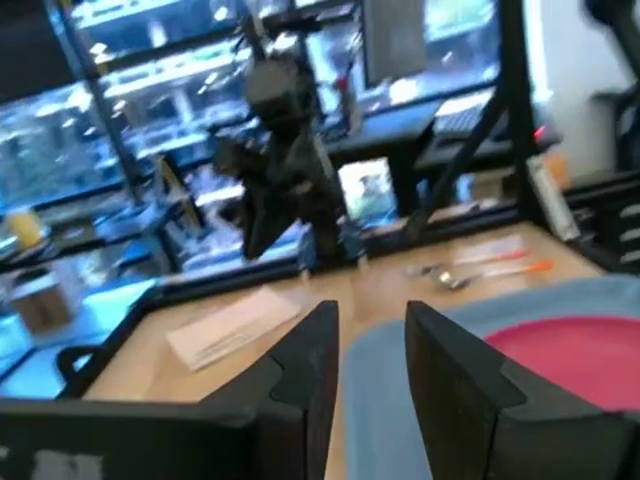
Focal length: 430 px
Question: Along the approach direction, how far is the light blue plastic tray at (x=387, y=458) past the fingertips?
Answer: 20.4 centimeters.

Question: Operator question: is the light blue plastic tray at (x=387, y=458) on the right of the gripper? Yes or no?
Answer: Yes.

Question: From the gripper's perspective, how far above or below its aim is the light blue plastic tray at (x=387, y=458)?
Answer: Down 26.0 centimeters.

